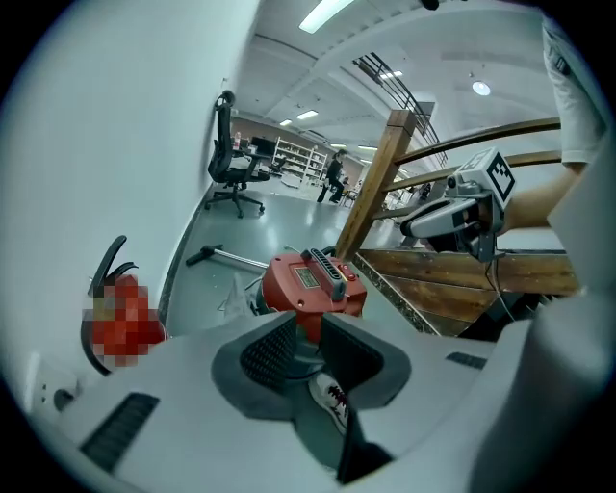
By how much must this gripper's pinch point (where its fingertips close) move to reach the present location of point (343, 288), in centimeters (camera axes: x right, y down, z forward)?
(6.1, 3.5, 16.3)

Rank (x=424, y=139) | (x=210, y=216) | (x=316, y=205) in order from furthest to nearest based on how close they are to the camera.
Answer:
(x=424, y=139) > (x=316, y=205) > (x=210, y=216)

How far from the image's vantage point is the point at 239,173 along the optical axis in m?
1.192

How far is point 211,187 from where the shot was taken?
179.1cm

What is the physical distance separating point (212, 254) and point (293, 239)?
29.02 inches

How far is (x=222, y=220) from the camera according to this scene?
123.7cm

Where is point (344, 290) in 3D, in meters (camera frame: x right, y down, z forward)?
(0.072, 0.093, 0.276)

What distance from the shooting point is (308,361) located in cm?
25.9

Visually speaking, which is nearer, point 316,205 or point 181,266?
point 181,266

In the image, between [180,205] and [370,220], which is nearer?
[180,205]

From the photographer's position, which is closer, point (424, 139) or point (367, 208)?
point (367, 208)

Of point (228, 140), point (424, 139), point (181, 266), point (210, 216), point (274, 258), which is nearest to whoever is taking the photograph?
point (274, 258)

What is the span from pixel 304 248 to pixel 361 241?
495 mm

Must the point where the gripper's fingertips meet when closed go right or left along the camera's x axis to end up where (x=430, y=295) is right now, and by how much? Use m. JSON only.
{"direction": "right", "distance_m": 0.775}

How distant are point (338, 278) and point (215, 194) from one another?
1883 millimetres

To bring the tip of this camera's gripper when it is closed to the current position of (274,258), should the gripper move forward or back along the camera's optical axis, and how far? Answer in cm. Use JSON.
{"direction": "forward", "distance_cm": 21.0}

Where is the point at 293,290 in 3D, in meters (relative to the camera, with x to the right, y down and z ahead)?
(-0.027, 0.086, 0.258)

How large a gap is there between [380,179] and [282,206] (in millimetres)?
1514

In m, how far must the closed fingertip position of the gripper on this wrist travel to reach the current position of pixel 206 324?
0.628

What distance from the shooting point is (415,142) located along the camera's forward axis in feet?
10.050

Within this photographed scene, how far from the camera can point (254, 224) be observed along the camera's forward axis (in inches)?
53.24

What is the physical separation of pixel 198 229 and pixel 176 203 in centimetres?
42.1

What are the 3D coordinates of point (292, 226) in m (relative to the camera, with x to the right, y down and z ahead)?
(-0.175, -0.189, 1.602)

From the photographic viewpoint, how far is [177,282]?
0.568 m

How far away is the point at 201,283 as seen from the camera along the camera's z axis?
627 millimetres

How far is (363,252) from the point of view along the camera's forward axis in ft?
3.990

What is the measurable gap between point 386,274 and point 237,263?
1.061 m
